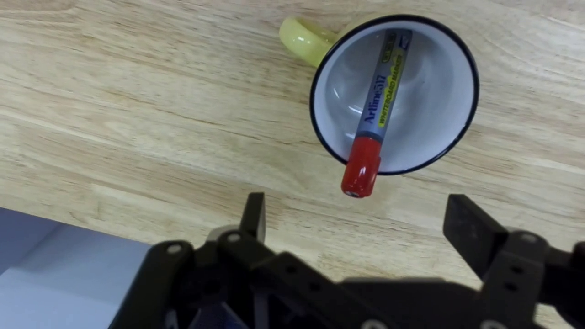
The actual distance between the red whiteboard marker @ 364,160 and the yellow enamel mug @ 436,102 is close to 3.0 inches.
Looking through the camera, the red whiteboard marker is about 7.9 inches away.
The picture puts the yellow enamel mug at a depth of 9.1 inches.
